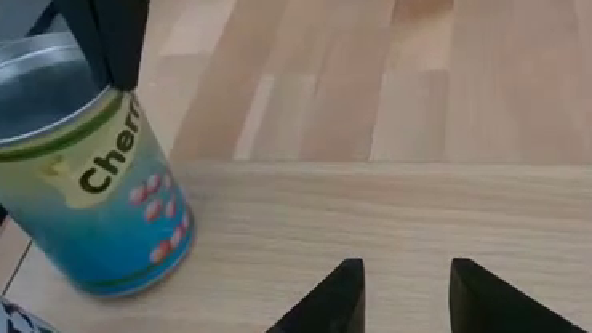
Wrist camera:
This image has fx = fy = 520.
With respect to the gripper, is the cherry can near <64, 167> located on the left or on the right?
left
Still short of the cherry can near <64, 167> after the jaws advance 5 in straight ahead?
no
